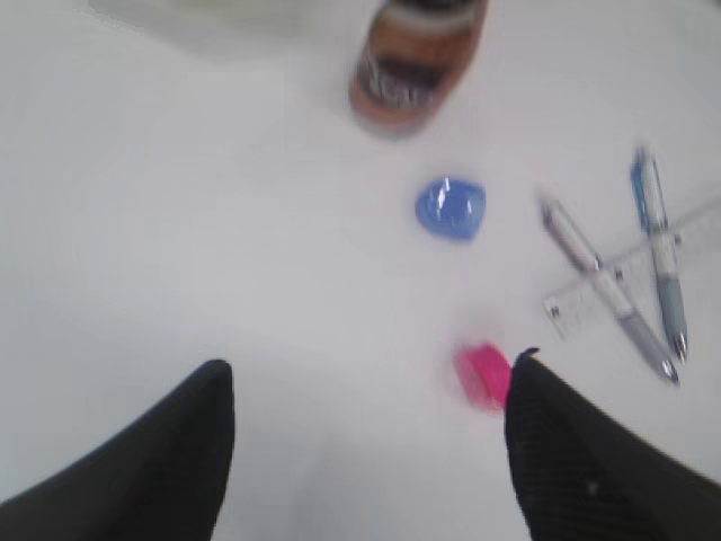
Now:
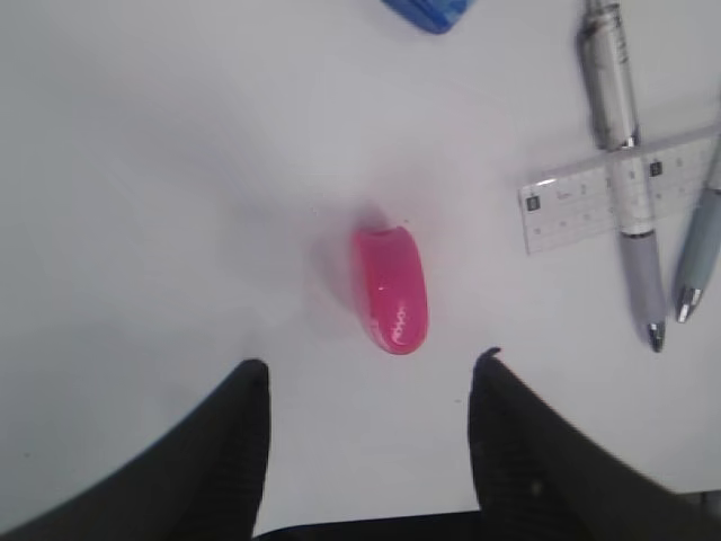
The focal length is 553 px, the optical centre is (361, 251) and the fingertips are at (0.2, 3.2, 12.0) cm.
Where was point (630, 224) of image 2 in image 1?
[619, 310]
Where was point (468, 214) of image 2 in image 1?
[519, 327]
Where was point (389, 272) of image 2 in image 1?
[491, 364]
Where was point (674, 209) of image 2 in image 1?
[643, 294]
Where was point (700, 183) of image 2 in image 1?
[651, 276]
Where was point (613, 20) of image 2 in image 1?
[557, 208]
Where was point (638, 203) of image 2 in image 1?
[618, 297]
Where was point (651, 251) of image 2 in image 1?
[640, 322]
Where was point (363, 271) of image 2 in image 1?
[475, 371]
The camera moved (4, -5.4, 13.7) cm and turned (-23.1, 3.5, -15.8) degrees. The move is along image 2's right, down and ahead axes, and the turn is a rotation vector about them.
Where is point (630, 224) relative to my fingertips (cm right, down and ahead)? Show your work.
In image 1: (619, 310)
Lens distortion: small
With the camera's turn undone = (619, 310) rotated by (23.1, -3.5, 15.8) degrees = (588, 151)
Disparity in y = 151 - 224 = -73 px
Pixels from centre = 151 - 251 = -100 px
Depth = (focal length * move down - pixels from centre * move ahead) / disparity = (553 * (-5.4) - (-100) * 13.7) / (-73) = (-2986.2 - (-1370)) / (-73) = -1616.2 / (-73) = 22.1 cm
Right of the camera = (x - centre x) * depth / focal length = (630 - 361) * 22.1 / 553 = 10.8 cm
Down from the camera = (y - centre y) * depth / focal length = (224 - 251) * 22.1 / 553 = -1.1 cm
From the fingertips = (right, down, depth) - fingertips = (10.8, -1.1, 22.1) - (0.2, 3.2, 12.0) = (10.6, -4.3, 10.1) cm
Between the fingers? no
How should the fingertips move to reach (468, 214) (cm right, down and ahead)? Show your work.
In image 1: (519, 327)
Lens distortion: small
With the camera's turn undone = (519, 327) rotated by (23.1, -3.5, 15.8) degrees = (489, 140)
Disparity in y = 140 - 214 = -74 px
Pixels from centre = 140 - 251 = -111 px
Depth = (focal length * move down - pixels from centre * move ahead) / disparity = (553 * (-5.4) - (-111) * 13.7) / (-74) = (-2986.2 - (-1520.7)) / (-74) = -1465.5 / (-74) = 19.8 cm
Right of the camera = (x - centre x) * depth / focal length = (468 - 361) * 19.8 / 553 = 3.8 cm
Down from the camera = (y - centre y) * depth / focal length = (214 - 251) * 19.8 / 553 = -1.3 cm
From the fingertips = (right, down, depth) - fingertips = (3.8, -1.3, 19.8) - (0.2, 3.2, 12.0) = (3.6, -4.5, 7.8) cm
Between the fingers? no
